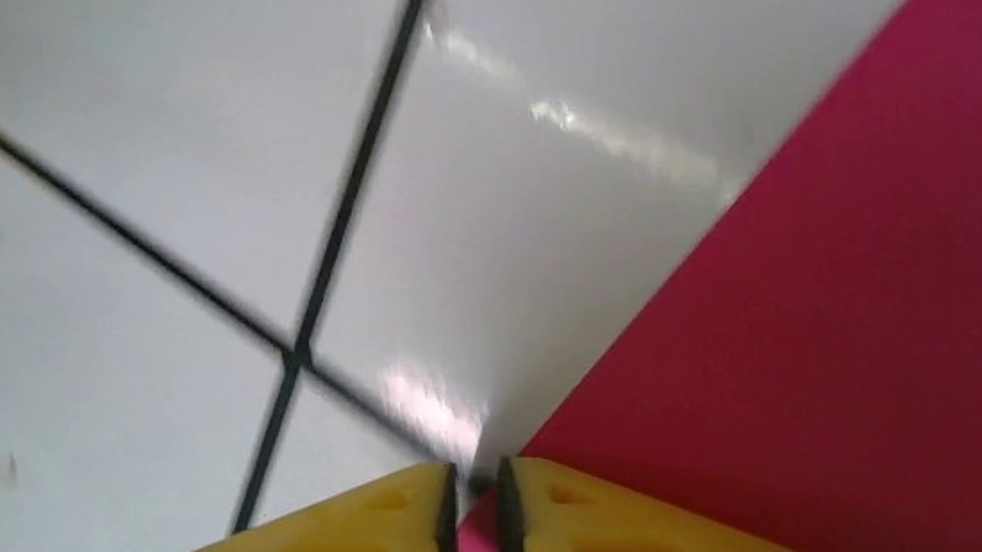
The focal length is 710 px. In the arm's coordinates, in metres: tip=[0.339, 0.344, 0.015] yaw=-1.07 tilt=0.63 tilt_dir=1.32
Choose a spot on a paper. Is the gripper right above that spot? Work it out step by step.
Paper: at (823, 340)
Where the gripper would land: (490, 490)
Error right in the image ~ 0.041 m
Error up in the image ~ 0.024 m
Image right, in the arm's axes = (cos(yaw), sin(yaw)) = (cos(-1.07), sin(-1.07)) = (0.480, -0.877)
Image up, in the arm's axes = (-sin(yaw), cos(yaw)) = (0.877, 0.480)
Move = error right * image right + error up * image up = 0.041 * (0.480, -0.877) + 0.024 * (0.877, 0.480) = (0.041, -0.024) m
New position = tip + move = (0.339, 0.344) + (0.041, -0.024) = (0.380, 0.320) m
Length of the move = sqrt(0.041**2 + (-0.024)**2) = 0.048 m
Lined up (within 0.02 m)? 0.048 >= 0.02, so no
